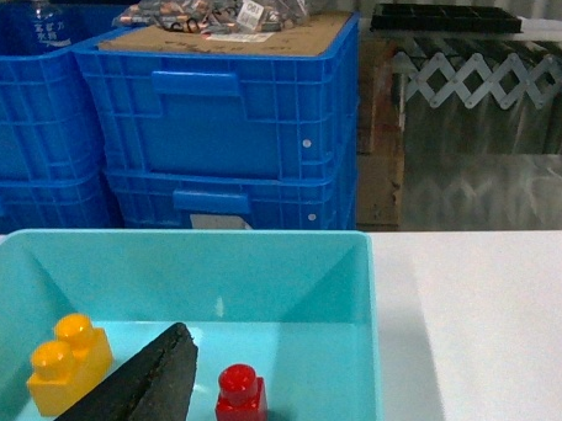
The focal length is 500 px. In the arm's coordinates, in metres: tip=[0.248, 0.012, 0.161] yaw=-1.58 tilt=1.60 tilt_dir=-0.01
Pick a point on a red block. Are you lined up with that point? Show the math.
Red block: pixel (242, 404)
Going straight down, the gripper lands: below the image
Gap right in the image ~ -0.086 m
Gap up in the image ~ 0.165 m
Image right, in the arm's axes = (cos(yaw), sin(yaw)) = (cos(-1.58), sin(-1.58)) = (-0.009, -1.000)
Image up, in the arm's axes = (-sin(yaw), cos(yaw)) = (1.000, -0.009)
Move = gap right * image right + gap up * image up = -0.086 * (-0.009, -1.000) + 0.165 * (1.000, -0.009) = (0.166, 0.085) m
Goal = tip + move = (0.248, 0.012) + (0.166, 0.085) = (0.414, 0.097) m
Distance to move = sqrt(0.166**2 + 0.085**2) = 0.186 m
Lined up (within 0.02 m)? 0.186 >= 0.02, so no
